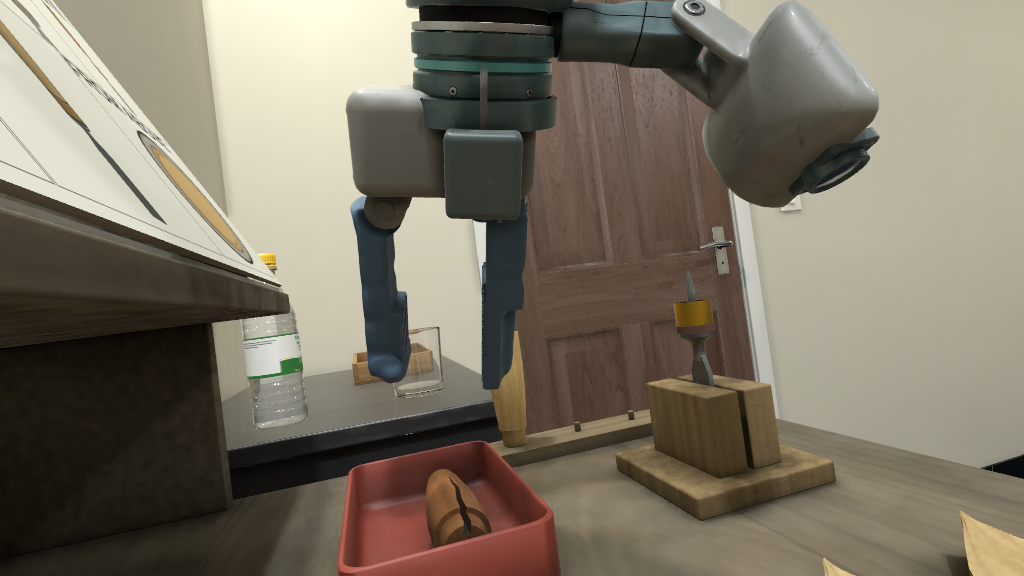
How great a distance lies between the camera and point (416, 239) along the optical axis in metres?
1.322

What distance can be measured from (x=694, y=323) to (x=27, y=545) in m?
0.505

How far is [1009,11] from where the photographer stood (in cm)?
202.2

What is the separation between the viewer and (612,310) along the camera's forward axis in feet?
4.815

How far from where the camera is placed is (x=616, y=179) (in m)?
1.496

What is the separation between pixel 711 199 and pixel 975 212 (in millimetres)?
1169

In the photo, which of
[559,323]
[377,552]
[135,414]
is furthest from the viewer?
[559,323]

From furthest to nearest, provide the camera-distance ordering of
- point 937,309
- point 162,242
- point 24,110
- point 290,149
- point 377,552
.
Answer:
point 937,309, point 290,149, point 377,552, point 162,242, point 24,110

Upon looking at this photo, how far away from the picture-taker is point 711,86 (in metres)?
0.227

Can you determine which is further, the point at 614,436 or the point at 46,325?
the point at 614,436

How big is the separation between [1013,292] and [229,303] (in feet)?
8.746

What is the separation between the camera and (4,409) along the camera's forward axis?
1.210 feet

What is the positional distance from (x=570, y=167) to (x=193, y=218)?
1280 mm

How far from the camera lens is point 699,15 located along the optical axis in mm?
214

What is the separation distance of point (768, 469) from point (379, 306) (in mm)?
253

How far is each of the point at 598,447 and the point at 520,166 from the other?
307 mm

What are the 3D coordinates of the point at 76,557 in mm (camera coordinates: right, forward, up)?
(-303, 350, -188)

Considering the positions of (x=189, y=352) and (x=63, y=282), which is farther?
(x=189, y=352)

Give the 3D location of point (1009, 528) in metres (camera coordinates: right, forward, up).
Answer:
(0.236, 0.238, -0.114)

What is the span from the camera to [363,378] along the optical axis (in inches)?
36.10

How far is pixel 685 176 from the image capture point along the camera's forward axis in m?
1.571

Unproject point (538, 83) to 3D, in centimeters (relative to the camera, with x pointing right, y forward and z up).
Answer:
(1.1, 21.4, 8.7)

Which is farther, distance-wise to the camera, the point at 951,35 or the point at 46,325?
the point at 951,35
